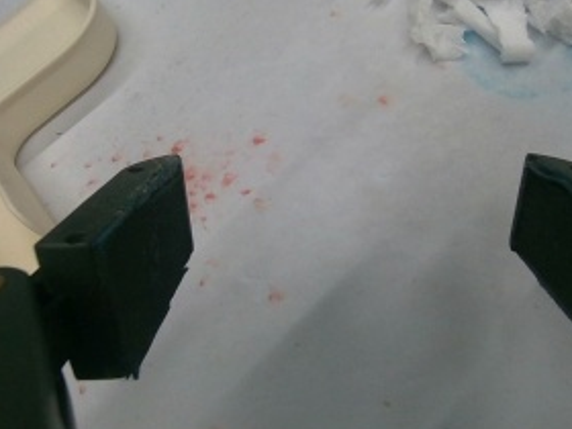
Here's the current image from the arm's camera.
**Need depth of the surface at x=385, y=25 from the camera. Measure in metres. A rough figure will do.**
Depth: 0.17 m.

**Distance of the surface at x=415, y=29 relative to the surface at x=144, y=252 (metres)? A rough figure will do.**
0.13 m or so.

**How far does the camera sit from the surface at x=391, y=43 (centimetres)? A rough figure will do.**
Around 16 cm.

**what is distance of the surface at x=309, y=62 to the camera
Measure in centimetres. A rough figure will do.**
I'd say 17 cm.

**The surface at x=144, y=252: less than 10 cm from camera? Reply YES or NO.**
YES.

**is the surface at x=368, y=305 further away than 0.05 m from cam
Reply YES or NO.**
YES.

